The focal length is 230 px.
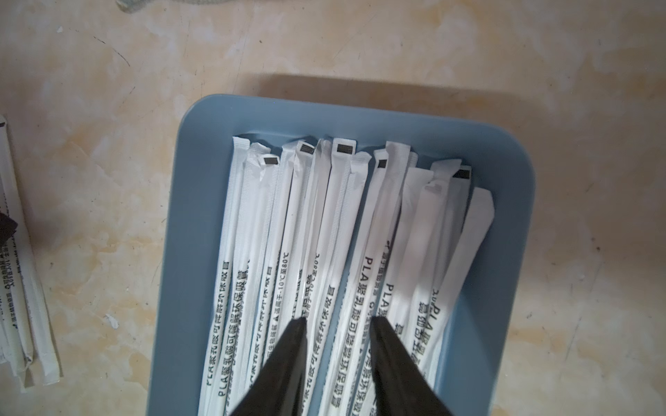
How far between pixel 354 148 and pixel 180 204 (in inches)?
4.50

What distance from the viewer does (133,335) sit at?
0.651 feet

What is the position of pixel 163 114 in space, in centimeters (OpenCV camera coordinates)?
(-13.9, -6.9, 18.9)

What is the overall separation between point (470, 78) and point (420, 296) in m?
0.129

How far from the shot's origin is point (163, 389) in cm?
15.3

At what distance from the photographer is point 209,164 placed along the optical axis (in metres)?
0.160

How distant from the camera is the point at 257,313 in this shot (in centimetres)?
16.8

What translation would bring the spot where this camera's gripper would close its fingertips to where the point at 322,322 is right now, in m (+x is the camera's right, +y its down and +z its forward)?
(-0.008, 0.022, 0.059)

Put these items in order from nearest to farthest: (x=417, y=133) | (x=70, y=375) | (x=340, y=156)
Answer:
1. (x=417, y=133)
2. (x=340, y=156)
3. (x=70, y=375)

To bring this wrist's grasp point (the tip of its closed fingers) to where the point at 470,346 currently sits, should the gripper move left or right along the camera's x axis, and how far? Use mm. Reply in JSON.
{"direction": "right", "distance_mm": 77}

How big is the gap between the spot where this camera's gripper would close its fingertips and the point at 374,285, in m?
0.057

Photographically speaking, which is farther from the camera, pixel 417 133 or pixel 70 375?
pixel 70 375

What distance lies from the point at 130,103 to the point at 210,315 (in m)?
0.177

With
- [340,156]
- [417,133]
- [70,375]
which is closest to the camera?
[417,133]

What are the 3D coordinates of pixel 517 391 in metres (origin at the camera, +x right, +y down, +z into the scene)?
(0.110, 0.105, 0.140)

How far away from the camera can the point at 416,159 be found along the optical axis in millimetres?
144

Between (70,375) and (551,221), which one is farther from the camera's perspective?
(70,375)

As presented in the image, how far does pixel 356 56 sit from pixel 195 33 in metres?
0.130

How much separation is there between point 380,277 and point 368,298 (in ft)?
0.048

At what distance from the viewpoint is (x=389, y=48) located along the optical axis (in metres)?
0.153

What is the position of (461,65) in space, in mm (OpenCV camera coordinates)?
(79, -81, 145)

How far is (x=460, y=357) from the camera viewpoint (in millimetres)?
139

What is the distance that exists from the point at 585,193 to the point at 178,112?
28.0cm

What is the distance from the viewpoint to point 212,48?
0.588ft

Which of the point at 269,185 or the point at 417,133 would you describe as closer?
the point at 417,133

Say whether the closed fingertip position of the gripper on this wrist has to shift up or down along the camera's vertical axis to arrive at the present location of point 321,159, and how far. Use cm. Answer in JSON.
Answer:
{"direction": "up", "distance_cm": 7.9}

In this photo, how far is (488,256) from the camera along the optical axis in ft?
0.426
